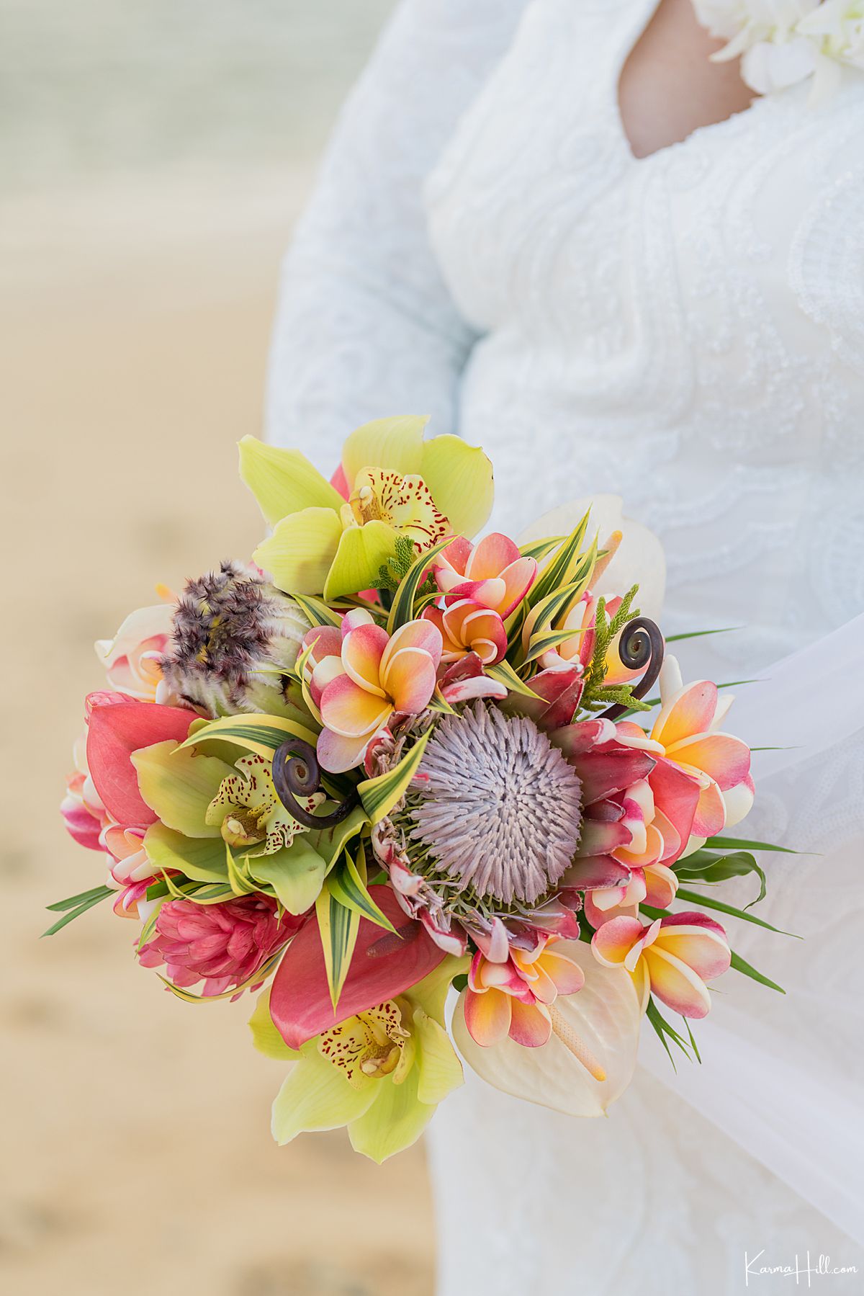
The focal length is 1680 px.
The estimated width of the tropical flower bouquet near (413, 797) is 30.9 centimeters.
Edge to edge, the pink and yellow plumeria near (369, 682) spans 6.6 centimeters.
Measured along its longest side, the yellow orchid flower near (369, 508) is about 10.8 centimeters.
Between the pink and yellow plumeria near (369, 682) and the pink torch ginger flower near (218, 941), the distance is 12.2 centimeters.
